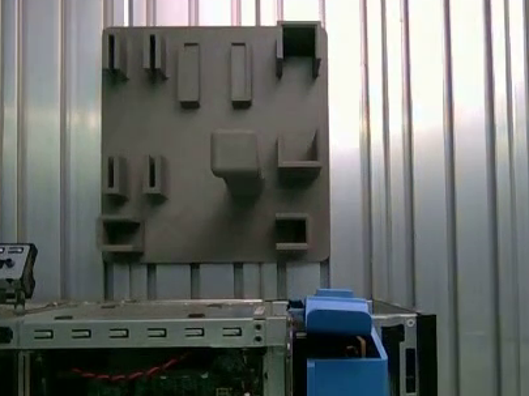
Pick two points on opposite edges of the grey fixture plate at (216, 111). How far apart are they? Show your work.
Actual span ~ 21.3 cm
Opposite edges: (213, 28), (213, 262)
Span in the image = 262 - 28 = 234 px
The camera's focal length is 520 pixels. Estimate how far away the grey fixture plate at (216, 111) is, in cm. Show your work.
Distance = focal length * actual span / span in the image = 520 * 21.3 / 234 = 47.3 cm
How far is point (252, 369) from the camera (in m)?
0.456
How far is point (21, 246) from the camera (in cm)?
34.9
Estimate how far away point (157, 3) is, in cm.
48.0
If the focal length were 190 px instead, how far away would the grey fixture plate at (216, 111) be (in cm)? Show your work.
Distance = focal length * actual span / span in the image = 190 * 21.3 / 234 = 17.3 cm
